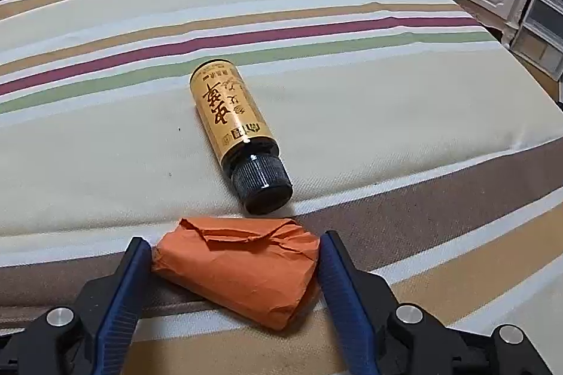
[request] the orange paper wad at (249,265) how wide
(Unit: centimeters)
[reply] 3.0 cm
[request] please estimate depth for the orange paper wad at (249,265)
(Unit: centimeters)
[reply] 11.0 cm
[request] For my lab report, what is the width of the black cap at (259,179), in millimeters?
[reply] 19 mm
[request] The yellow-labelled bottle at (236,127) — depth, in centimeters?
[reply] 13.8 cm
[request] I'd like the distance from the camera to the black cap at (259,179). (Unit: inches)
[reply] 5.1 in
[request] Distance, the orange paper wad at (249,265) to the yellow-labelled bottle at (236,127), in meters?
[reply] 0.053 m
